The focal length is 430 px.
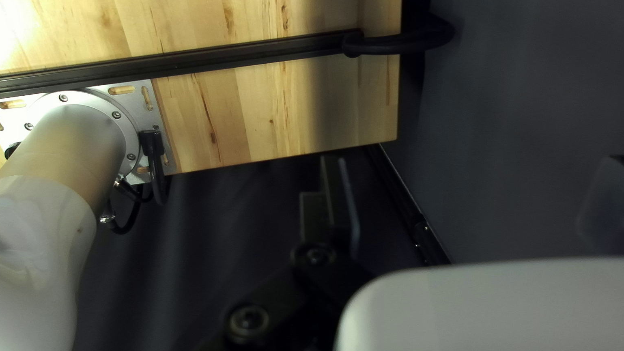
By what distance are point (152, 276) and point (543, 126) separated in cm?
57.7

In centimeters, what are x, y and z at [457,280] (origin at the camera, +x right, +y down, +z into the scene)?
(2.6, 1.8, 7.7)

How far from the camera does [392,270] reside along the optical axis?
2.164 ft

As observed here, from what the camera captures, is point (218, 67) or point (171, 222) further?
point (171, 222)

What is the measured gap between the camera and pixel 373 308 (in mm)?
73

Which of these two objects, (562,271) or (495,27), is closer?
(562,271)

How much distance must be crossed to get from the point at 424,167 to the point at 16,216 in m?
0.522

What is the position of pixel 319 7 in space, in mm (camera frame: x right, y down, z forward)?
(8, -179, 460)

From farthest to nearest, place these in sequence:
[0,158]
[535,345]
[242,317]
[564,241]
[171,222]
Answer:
1. [171,222]
2. [0,158]
3. [564,241]
4. [242,317]
5. [535,345]

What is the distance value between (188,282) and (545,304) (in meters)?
0.653

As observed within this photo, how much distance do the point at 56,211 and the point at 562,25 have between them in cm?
42.7

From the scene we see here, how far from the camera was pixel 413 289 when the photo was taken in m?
0.075

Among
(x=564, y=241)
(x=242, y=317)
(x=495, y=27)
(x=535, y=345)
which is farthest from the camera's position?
(x=495, y=27)

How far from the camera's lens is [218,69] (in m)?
0.469

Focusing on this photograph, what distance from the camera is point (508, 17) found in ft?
1.375

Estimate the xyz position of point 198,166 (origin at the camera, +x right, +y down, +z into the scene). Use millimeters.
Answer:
(-143, -12, 536)

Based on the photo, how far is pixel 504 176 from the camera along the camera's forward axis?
468 mm

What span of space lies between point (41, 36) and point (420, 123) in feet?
1.612

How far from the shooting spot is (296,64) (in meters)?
0.486

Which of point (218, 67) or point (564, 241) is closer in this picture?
point (564, 241)

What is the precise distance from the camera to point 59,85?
1.480 ft

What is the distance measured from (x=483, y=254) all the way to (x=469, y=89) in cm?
19.9

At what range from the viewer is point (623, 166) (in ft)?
0.443
